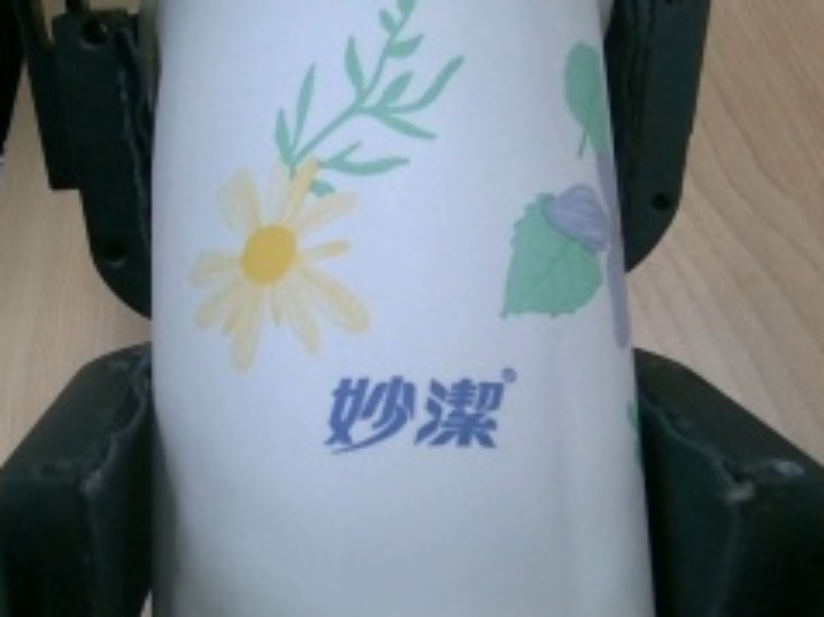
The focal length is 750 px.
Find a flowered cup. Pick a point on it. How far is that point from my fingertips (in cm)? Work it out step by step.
Where the fingertips would meet: at (375, 401), depth ≈ 11.2 cm
Flowered cup: at (401, 522), depth ≈ 6.5 cm
Ahead = object depth - fingertip depth = 6.5 - 11.2 = -4.7 cm
Right of the fingertips ≈ -0.1 cm
Down from the fingertips ≈ 0.8 cm
Total distance = √(ahead² + right² + down²) = √((-4.7)² + (-0.1)² + 0.8²) = 4.8 cm
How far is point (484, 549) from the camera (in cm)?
6.3
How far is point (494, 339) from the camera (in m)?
0.065
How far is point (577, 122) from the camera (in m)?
0.074
